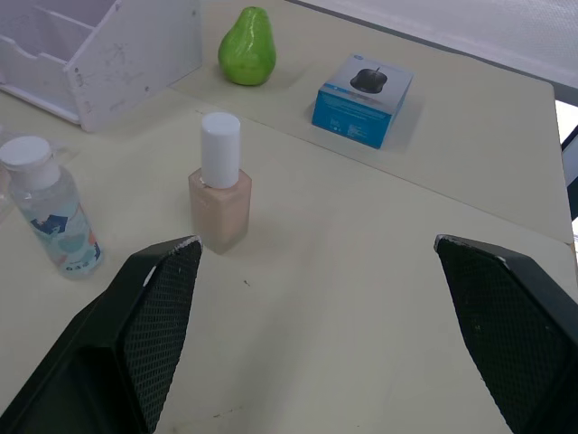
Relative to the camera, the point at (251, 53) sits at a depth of 40.6cm.
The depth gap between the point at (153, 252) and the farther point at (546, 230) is 25.9cm.
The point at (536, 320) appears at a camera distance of 6.3cm.
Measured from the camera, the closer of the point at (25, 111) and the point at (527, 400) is the point at (527, 400).
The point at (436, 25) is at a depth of 67.5cm.
